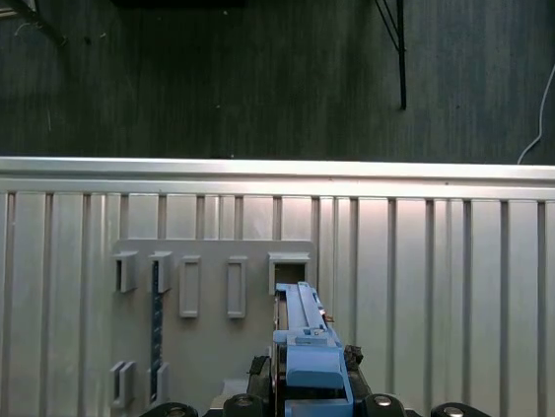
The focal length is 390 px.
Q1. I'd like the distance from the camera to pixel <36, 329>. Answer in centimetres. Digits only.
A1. 39.9

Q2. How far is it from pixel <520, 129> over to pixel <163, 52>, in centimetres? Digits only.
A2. 115.9

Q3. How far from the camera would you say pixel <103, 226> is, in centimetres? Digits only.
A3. 40.3

